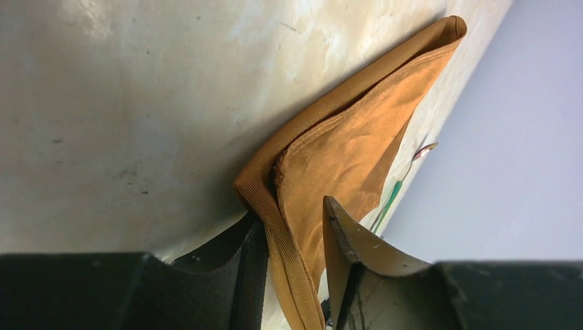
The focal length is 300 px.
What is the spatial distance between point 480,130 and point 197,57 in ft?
2.578

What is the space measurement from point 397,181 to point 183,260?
1.624 ft

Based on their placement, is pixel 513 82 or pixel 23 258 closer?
pixel 23 258

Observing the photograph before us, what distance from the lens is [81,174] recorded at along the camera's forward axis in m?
0.068

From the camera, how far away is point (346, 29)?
0.434 ft

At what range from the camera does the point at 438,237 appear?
78.1 cm

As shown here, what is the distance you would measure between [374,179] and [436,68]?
112 mm

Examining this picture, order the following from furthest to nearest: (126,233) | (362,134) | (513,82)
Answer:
(513,82) → (362,134) → (126,233)

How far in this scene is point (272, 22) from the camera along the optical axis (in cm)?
9.3

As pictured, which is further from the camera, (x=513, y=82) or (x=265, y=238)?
(x=513, y=82)

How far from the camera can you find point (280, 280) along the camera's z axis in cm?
14.9

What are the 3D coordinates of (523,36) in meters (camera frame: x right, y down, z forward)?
(0.502, -0.284, 0.649)

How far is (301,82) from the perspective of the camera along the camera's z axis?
12.3cm

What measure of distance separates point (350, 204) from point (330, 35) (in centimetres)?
16.8

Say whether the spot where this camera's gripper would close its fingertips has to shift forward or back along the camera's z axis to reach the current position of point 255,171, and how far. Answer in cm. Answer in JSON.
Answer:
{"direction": "back", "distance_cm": 3.2}

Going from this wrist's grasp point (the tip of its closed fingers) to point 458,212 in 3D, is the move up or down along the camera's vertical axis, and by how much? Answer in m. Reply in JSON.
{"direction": "down", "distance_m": 0.100}

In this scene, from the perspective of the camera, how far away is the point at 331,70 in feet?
0.455

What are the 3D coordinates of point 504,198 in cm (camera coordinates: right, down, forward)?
(49.1, 7.9, 69.4)

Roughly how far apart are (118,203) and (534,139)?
0.819 meters

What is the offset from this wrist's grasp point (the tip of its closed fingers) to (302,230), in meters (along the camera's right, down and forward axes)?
(0.004, 0.022, 0.038)

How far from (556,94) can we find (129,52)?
0.830 m

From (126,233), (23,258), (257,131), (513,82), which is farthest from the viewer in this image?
(513,82)

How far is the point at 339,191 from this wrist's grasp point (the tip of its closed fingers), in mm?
75

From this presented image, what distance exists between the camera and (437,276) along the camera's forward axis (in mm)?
35

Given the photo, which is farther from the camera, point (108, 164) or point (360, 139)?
point (360, 139)

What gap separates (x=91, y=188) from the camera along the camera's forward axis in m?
0.072

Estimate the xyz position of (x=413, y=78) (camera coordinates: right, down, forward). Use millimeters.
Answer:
(82, -61, 208)
